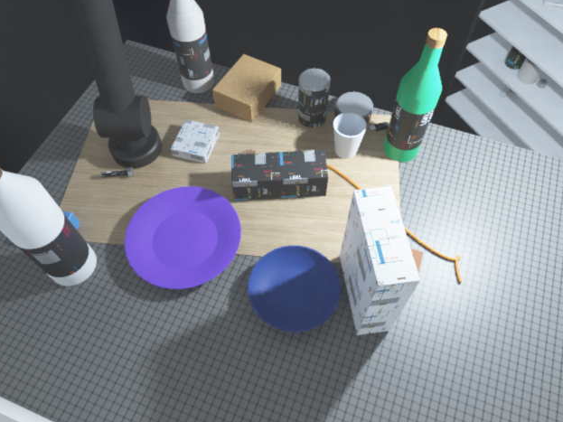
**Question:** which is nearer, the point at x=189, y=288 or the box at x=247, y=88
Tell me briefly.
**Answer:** Should be the point at x=189, y=288.

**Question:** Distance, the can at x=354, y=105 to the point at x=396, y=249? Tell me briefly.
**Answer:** Roughly 495 mm.

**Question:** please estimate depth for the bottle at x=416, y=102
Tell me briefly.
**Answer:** About 879 mm from the camera.

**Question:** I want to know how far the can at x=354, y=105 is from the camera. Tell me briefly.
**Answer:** 1071 mm from the camera.

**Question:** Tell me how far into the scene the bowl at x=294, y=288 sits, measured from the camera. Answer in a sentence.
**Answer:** Its depth is about 880 mm.

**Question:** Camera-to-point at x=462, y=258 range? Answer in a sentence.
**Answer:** The point at x=462, y=258 sits about 914 mm away.

